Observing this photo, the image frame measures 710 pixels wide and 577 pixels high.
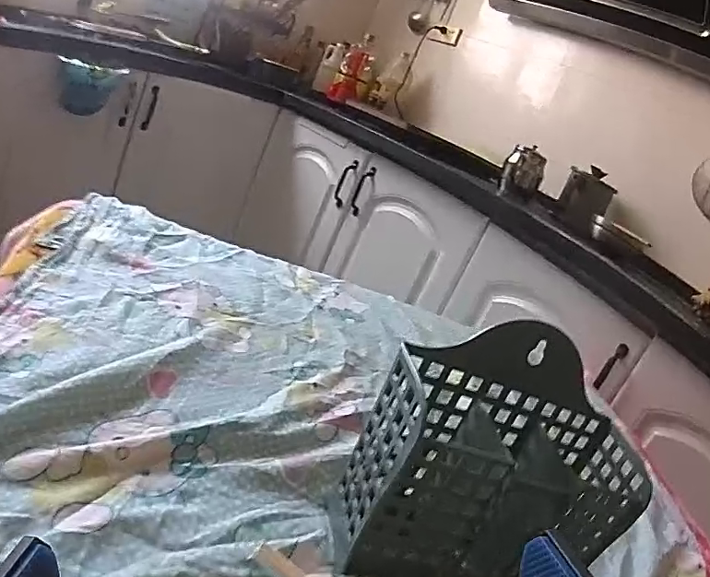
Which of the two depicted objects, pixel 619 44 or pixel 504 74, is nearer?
pixel 619 44

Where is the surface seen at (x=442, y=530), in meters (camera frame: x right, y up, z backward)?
(0.051, -0.132, -0.295)

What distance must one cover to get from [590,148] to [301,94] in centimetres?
84.4

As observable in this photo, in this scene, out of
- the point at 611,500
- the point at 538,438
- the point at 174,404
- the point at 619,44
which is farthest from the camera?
the point at 619,44

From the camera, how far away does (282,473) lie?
35.2cm

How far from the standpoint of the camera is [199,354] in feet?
1.430

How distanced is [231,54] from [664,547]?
6.233 feet

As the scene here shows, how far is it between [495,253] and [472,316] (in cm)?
13.0

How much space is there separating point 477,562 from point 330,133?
128.6cm

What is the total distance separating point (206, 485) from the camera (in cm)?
31.8

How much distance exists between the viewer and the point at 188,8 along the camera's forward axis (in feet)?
5.860

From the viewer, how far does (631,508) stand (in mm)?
311

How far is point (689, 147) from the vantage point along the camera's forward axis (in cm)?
126.3

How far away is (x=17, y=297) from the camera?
0.406 meters

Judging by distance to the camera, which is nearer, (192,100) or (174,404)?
(174,404)

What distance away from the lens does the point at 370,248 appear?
1.315m

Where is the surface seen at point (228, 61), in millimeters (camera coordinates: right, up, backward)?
(-402, 788, -1803)

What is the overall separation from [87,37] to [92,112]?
205 millimetres

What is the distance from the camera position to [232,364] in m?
0.452

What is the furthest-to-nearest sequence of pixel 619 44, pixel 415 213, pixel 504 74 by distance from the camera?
pixel 504 74
pixel 619 44
pixel 415 213

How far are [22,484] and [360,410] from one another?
27.9 cm

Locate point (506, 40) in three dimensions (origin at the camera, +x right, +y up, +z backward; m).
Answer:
(0.517, 0.840, -1.731)

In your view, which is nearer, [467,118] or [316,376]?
[316,376]
